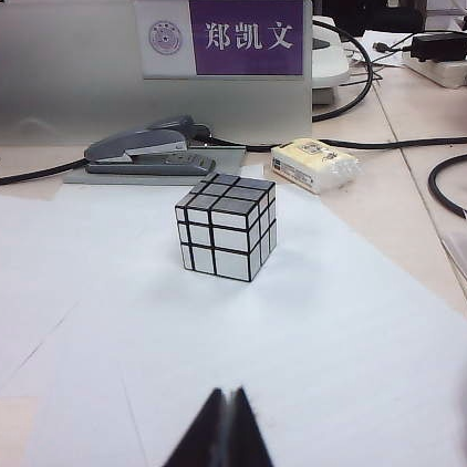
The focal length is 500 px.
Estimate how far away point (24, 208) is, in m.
0.486
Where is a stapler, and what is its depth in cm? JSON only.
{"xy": [153, 151], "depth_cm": 52.8}
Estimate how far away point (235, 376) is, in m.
0.297
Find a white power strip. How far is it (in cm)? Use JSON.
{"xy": [450, 74], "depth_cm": 78.7}
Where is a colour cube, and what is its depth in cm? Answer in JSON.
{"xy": [227, 228], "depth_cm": 35.7}
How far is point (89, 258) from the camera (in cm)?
40.9
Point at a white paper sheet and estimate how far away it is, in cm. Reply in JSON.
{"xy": [357, 367], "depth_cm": 30.0}
